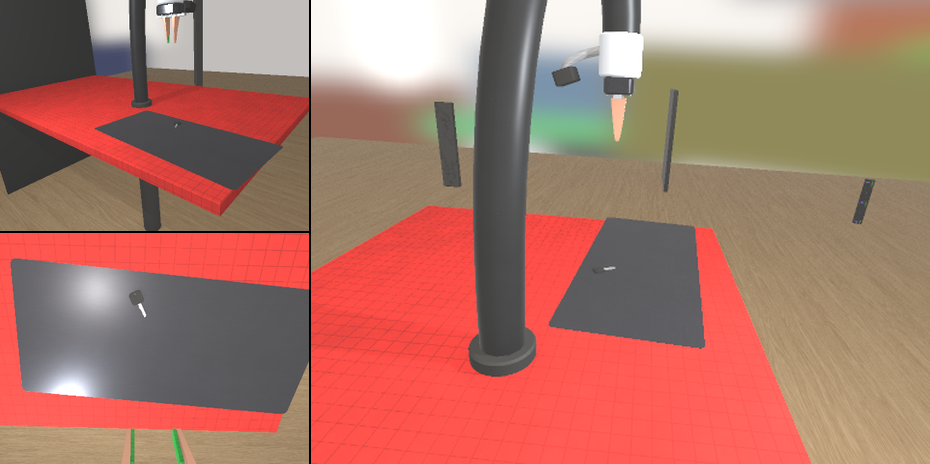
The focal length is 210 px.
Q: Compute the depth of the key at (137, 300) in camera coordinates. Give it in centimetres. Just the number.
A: 34.1
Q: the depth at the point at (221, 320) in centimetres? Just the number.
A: 37.2
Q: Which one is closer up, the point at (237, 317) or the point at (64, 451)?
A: point at (237, 317)
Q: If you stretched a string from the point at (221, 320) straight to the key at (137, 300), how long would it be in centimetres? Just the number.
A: 14.7
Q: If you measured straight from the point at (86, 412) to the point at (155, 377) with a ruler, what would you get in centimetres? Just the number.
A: 15.9
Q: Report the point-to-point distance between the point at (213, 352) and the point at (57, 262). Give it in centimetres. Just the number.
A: 30.2
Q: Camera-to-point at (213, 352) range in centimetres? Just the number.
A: 39.6
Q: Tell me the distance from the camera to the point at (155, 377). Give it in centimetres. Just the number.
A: 40.8
